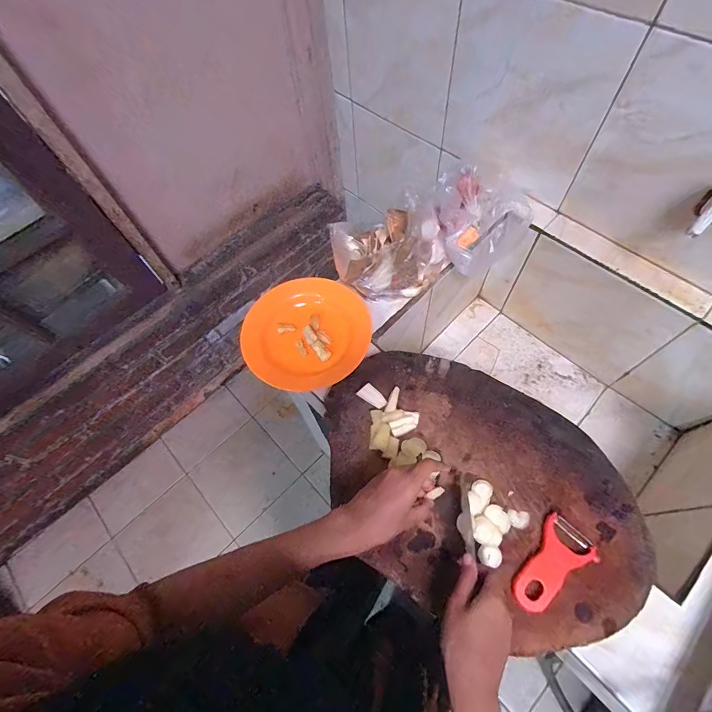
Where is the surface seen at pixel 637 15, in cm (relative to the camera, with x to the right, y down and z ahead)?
(35.6, -43.0, 47.3)

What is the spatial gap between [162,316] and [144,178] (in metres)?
0.36

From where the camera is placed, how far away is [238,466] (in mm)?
1317

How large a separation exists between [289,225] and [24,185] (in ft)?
2.15

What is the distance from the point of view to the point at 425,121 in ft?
2.69

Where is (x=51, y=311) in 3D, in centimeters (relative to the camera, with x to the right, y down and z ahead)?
(-73.6, -10.7, 90.6)

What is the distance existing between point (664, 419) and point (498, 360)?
352mm

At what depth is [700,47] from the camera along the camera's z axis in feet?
1.50

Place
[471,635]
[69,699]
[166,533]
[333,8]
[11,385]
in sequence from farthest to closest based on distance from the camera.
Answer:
1. [166,533]
2. [11,385]
3. [333,8]
4. [471,635]
5. [69,699]

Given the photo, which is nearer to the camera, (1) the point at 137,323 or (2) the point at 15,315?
(2) the point at 15,315

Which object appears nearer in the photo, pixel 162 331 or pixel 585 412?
pixel 585 412

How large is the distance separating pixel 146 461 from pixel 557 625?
1341mm

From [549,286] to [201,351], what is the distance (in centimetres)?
104.1

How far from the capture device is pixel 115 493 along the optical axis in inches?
50.33

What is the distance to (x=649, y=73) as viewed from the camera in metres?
0.51

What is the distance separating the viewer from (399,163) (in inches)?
37.34

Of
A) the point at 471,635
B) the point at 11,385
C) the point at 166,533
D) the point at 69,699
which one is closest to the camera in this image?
the point at 69,699

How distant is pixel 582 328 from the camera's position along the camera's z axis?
0.78 m

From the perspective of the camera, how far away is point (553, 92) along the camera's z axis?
602 millimetres

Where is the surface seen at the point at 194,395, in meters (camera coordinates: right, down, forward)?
(-0.588, 0.145, 1.364)

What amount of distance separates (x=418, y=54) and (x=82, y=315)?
980 millimetres

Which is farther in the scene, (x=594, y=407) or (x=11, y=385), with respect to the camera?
(x=11, y=385)

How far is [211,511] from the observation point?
1.24 meters
